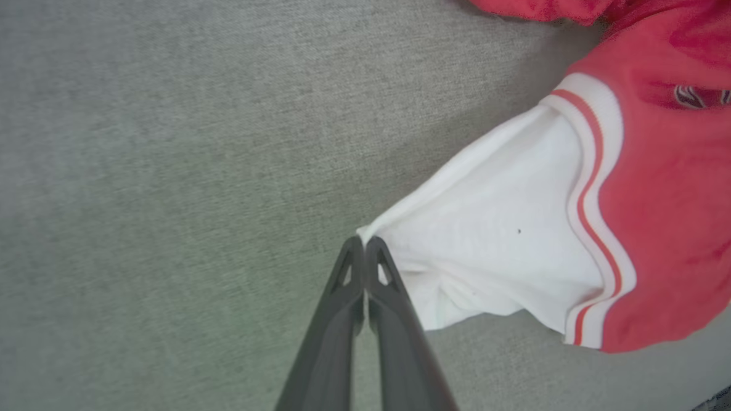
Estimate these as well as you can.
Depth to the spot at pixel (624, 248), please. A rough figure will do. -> 5 inches.
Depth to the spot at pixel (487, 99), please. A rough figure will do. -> 5 inches.
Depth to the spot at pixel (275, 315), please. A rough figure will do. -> 5 inches.
